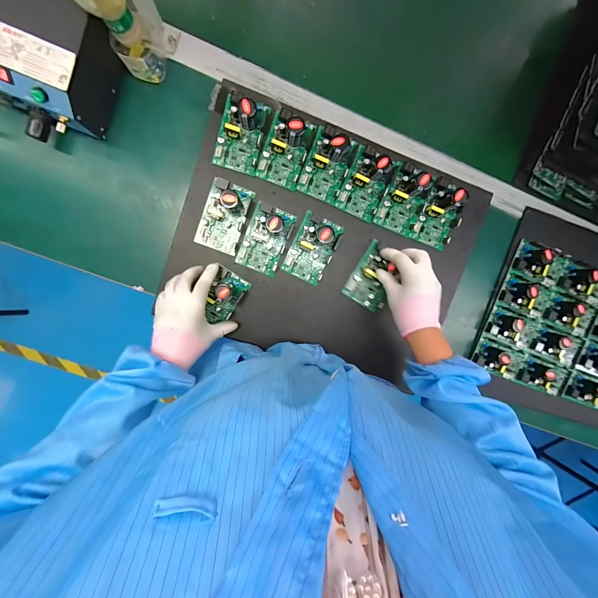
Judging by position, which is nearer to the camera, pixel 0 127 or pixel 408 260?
pixel 408 260

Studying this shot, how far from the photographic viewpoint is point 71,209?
0.505 metres

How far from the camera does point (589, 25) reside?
537 millimetres

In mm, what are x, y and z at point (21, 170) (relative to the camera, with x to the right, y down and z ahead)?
(-478, -222, 488)

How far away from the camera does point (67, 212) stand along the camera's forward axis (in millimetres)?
506

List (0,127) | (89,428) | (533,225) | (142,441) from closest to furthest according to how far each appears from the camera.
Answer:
(142,441)
(89,428)
(0,127)
(533,225)

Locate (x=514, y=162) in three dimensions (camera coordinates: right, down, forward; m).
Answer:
(0.435, -0.276, 0.572)

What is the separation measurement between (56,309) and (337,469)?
1514 mm

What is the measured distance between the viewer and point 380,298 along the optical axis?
503mm

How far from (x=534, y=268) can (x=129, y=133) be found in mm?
804

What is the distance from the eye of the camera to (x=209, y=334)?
43.9 cm

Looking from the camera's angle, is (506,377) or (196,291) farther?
(506,377)

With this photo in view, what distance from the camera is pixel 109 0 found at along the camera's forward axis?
0.350 meters

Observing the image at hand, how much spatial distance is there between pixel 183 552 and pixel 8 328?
1.500 m

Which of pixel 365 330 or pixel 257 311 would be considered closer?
pixel 257 311

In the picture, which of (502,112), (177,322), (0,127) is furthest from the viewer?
(502,112)

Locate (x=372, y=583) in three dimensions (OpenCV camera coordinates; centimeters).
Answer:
(3.6, 14.0, 13.9)

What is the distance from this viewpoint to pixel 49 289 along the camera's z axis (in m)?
1.198

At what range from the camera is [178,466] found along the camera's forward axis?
18.4cm

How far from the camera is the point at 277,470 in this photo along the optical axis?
167mm

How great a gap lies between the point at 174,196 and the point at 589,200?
2.665 ft

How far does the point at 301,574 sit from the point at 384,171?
0.469 metres

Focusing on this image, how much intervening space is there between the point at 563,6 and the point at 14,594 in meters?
1.076
